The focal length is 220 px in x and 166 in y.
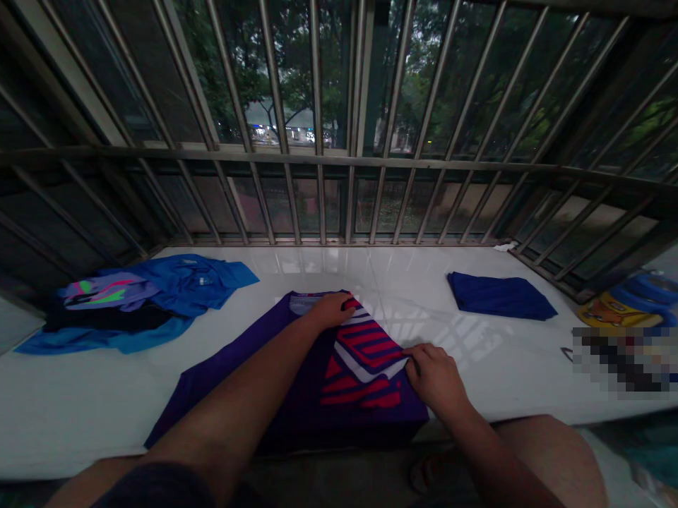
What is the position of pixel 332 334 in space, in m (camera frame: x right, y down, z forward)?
(-0.013, 0.261, 0.555)

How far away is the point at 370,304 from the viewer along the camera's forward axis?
4.004ft

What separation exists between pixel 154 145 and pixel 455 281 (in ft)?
3.431

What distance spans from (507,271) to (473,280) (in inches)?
11.85

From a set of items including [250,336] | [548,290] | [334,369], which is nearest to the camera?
[334,369]

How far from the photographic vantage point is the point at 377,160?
636 millimetres

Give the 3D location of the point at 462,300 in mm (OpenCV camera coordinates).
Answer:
(374, 184, 635)

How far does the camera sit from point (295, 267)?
104.9 centimetres

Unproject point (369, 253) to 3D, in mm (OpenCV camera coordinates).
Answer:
(140, -5, 979)

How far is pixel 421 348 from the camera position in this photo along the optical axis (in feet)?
1.555

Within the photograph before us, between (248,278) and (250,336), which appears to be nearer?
(250,336)

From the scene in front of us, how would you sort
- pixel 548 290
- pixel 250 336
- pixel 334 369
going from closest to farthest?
pixel 334 369
pixel 250 336
pixel 548 290

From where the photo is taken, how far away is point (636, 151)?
481mm

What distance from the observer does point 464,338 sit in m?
1.366

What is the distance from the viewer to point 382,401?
418mm

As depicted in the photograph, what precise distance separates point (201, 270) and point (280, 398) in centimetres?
51.8

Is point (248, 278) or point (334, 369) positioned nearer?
point (334, 369)

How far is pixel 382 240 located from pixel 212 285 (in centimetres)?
64.6

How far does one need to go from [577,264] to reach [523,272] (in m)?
0.167

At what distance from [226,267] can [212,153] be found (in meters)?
0.450

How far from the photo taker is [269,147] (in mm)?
656

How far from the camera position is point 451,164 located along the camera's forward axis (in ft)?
2.132

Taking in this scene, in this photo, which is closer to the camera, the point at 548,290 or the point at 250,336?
the point at 250,336
